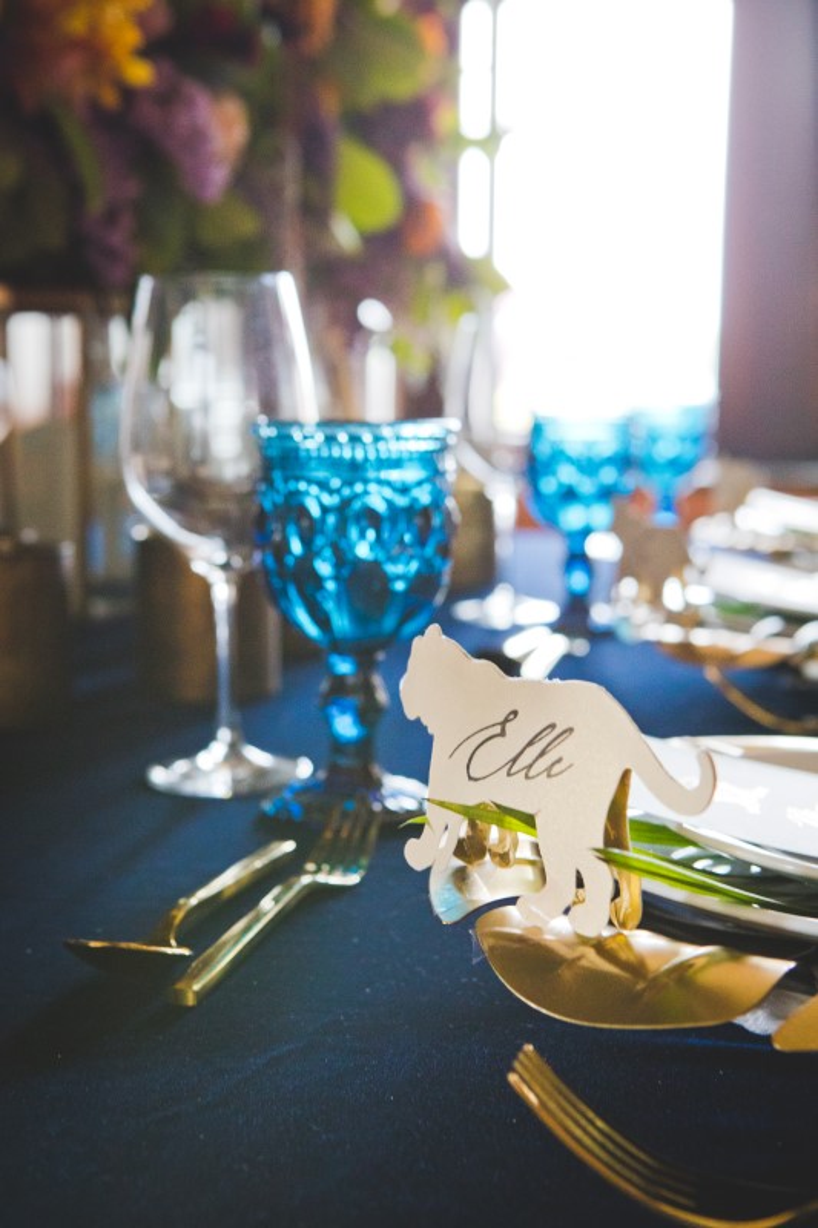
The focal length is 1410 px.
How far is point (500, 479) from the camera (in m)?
1.390
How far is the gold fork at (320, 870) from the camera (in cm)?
58.0
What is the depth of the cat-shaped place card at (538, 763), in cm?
43.8
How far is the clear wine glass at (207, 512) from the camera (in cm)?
77.5
